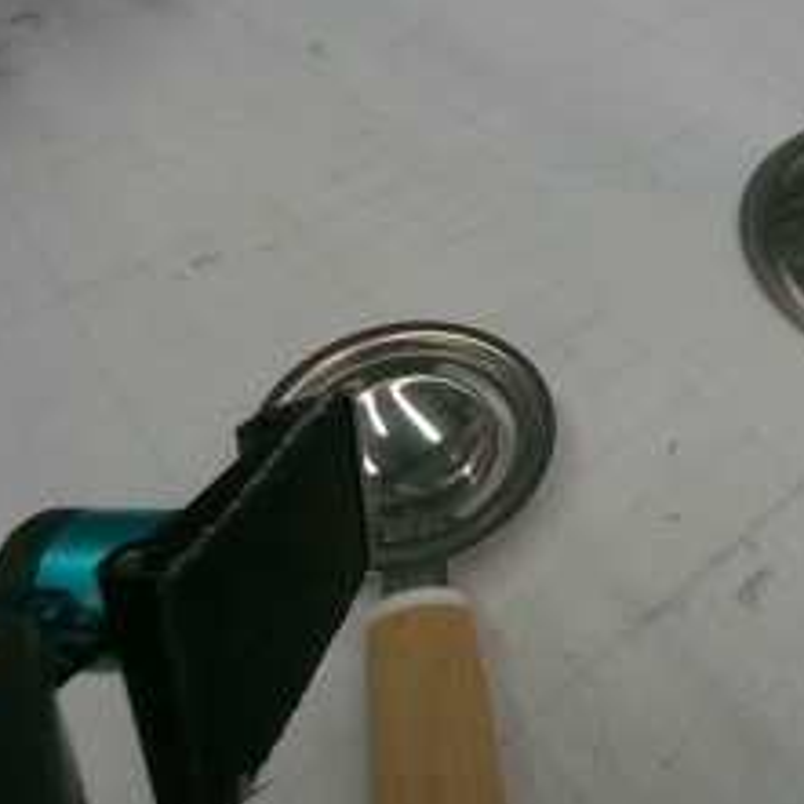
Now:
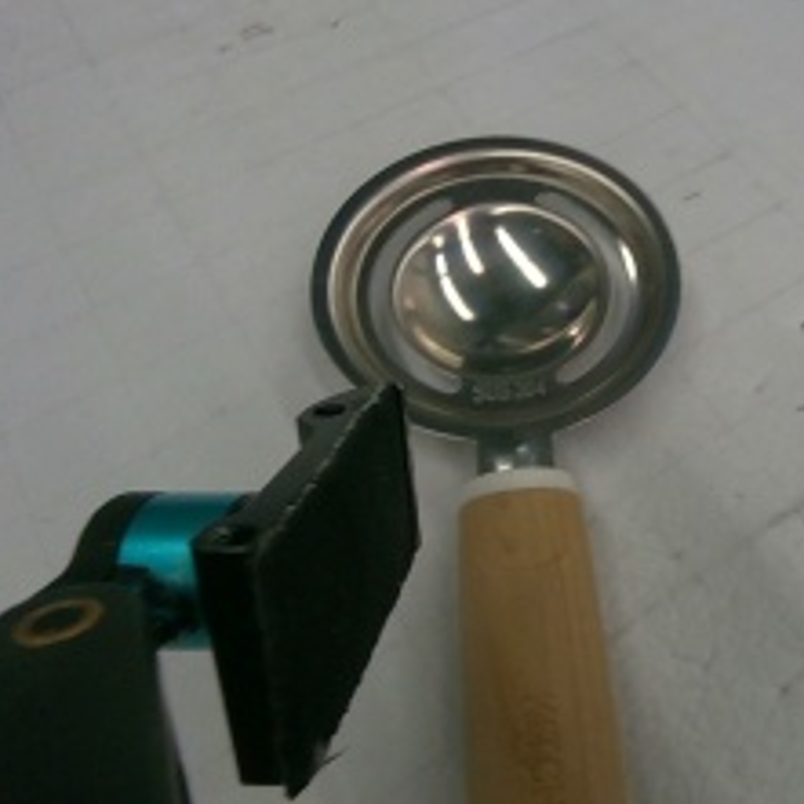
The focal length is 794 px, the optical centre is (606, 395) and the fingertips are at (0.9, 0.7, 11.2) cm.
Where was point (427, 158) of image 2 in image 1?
[341, 347]
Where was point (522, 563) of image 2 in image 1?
[416, 668]
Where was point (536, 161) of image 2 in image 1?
[432, 339]
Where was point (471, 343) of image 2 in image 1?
[374, 494]
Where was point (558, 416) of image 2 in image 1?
[454, 545]
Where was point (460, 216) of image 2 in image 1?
[369, 391]
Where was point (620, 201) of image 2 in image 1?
[503, 363]
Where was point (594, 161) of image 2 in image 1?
[479, 333]
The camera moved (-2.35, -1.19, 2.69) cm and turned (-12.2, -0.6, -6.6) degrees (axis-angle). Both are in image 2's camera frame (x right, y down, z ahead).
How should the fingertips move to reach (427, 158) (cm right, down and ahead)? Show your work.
In image 1: (341, 347)
Lens distortion: small
Corrected for the turn = (341, 347) rotated by (12.2, 0.6, 6.6) degrees = (357, 142)
Parallax in x = 357 - 427 = -70 px
Pixels from centre = 357 - 606 = -249 px
Depth = (focal length × move right - pixels from centre × move ahead) / parallax = (794 × (-2.35) - (-249) × 2.69) / (-70) = (-1865.9 - (-669.81)) / (-70) = -1196.09 / (-70) = 17.1 cm
Right of the camera = (x - centre x) × depth / focal length = (427 - 606) × 17.1 / 794 = -3.9 cm
Down from the camera = (y - centre y) × depth / focal length = (158 - 395) × 17.1 / 794 = -5.1 cm
Offset = (right, down, depth) - fingertips = (-3.9, -5.1, 17.1) - (0.9, 0.7, 11.2) = (-4.8, -5.8, 5.9) cm
Between the fingers? no
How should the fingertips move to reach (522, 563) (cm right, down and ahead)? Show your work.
In image 1: (416, 668)
Lens distortion: small
Corrected for the turn = (416, 668) rotated by (12.2, 0.6, 6.6) degrees = (414, 468)
Parallax in x = 414 - 522 = -108 px
Pixels from centre = 414 - 606 = -192 px
Depth = (focal length × move right - pixels from centre × move ahead) / parallax = (794 × (-2.35) - (-192) × 2.69) / (-108) = (-1865.9 - (-516.48)) / (-108) = -1349.42 / (-108) = 12.5 cm
Right of the camera = (x - centre x) × depth / focal length = (522 - 606) × 12.5 / 794 = -1.3 cm
Down from the camera = (y - centre y) × depth / focal length = (563 - 395) × 12.5 / 794 = 2.6 cm
Offset = (right, down, depth) - fingertips = (-1.3, 2.6, 12.5) - (0.9, 0.7, 11.2) = (-2.2, 1.9, 1.3) cm
Between the fingers? no
